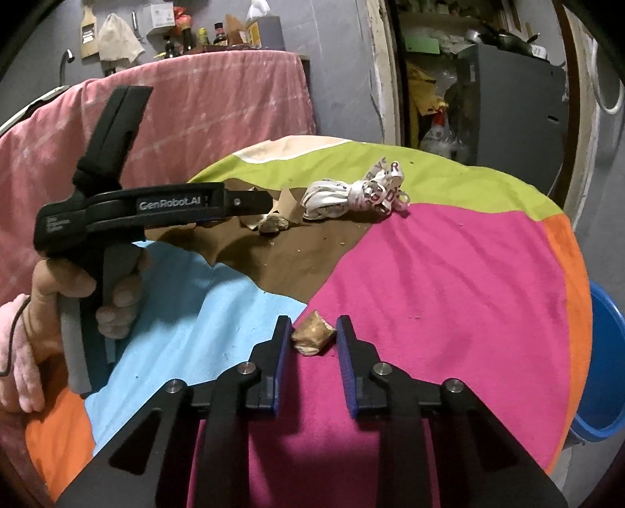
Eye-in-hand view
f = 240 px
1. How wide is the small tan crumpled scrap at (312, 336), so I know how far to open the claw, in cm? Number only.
2.0
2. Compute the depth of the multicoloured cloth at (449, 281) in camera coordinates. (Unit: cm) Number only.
12.9
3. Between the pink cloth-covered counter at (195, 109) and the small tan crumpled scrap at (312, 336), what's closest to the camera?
small tan crumpled scrap
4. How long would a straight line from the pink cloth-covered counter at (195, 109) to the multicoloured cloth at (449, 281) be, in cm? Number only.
42.3
